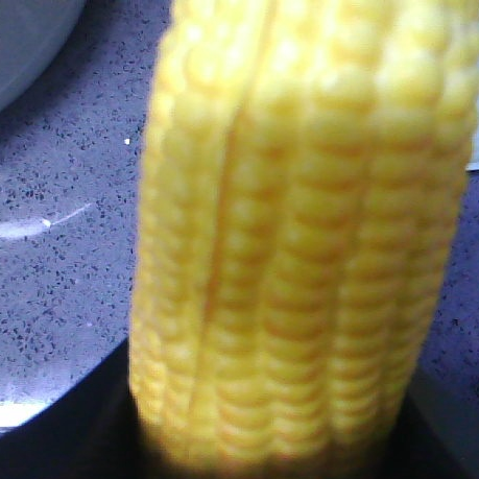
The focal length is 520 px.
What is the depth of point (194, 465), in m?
0.083
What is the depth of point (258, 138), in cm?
6.3
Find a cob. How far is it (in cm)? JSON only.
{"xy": [312, 122], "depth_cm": 6.2}
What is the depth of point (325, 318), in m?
0.073
